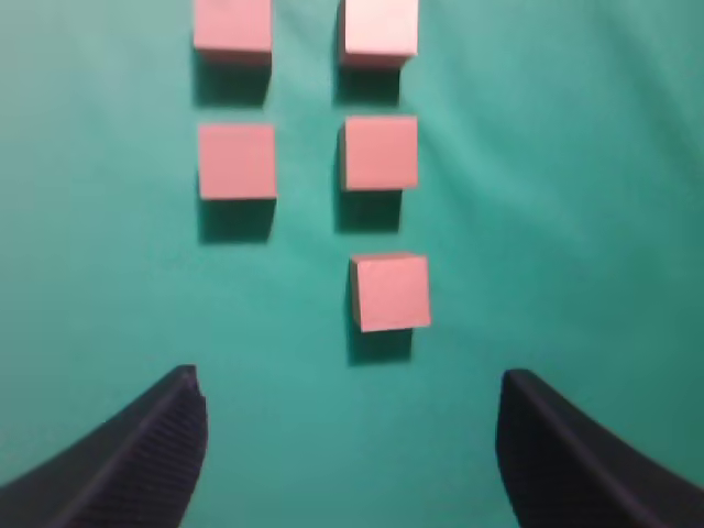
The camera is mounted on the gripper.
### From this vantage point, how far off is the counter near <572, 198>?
Roughly 26.5 cm.

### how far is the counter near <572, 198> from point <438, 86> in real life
Close to 8.6 cm.

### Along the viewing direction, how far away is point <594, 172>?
It's roughly 26.6 cm from the lens.

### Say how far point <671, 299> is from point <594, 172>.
About 7.6 cm.

